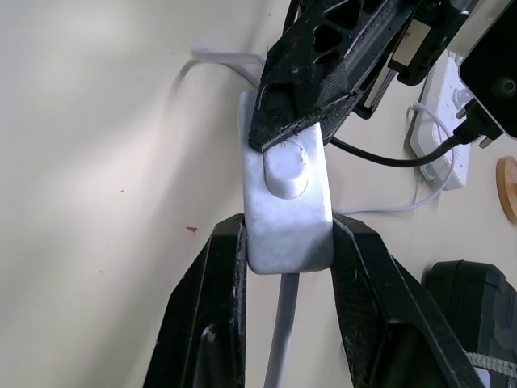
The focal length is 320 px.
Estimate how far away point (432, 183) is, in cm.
37.4
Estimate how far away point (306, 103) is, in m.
0.09
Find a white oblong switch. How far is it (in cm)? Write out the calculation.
Pixel: (287, 195)
Endpoints: (274, 145), (299, 195)
Size in the image = sqrt((299 - 274)^2 + (195 - 145)^2) = 56 px
Actual size: about 1.5 cm
Depth = focal length * actual size / size in the image = 320 * 1.5 / 56 = 8.6 cm
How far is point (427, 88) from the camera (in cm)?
37.7
